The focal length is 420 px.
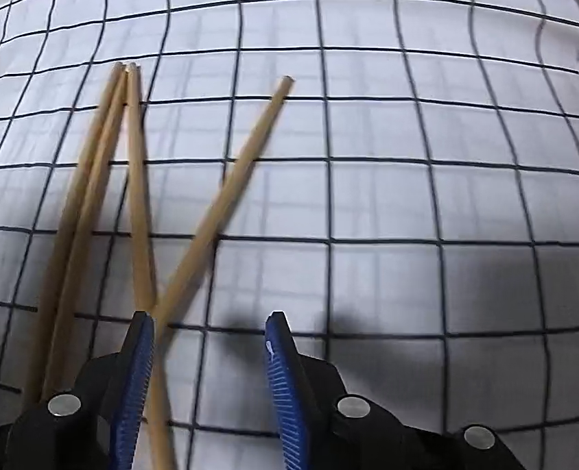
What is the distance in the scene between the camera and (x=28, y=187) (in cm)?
19.2

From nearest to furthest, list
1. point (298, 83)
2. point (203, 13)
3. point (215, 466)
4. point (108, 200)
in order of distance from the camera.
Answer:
1. point (215, 466)
2. point (108, 200)
3. point (298, 83)
4. point (203, 13)

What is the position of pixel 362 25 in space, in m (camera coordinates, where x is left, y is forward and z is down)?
(-0.048, 0.228, -0.123)

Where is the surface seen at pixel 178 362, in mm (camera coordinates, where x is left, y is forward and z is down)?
(42, 156, 50)

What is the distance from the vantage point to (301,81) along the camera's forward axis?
8.42 inches

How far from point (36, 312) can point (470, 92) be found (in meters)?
0.246

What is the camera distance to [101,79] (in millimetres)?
222

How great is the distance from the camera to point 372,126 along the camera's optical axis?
19.9 cm

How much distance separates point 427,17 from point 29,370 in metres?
0.285

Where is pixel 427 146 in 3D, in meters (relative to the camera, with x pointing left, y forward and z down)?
(-0.067, 0.193, -0.042)

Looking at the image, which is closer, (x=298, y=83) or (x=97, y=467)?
(x=97, y=467)

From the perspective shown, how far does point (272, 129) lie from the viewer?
20.1 centimetres

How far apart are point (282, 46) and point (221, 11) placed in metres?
0.049

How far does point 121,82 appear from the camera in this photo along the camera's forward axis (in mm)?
215

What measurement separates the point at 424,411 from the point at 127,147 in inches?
7.20

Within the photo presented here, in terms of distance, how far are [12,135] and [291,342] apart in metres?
0.213

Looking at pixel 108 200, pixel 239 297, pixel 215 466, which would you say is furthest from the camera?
pixel 108 200

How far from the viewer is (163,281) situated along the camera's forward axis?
0.558 feet

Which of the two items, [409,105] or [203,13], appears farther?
[203,13]

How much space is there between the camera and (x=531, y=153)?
190mm

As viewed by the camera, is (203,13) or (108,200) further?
(203,13)

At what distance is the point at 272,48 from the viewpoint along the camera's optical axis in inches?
8.89

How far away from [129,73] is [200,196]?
97 mm
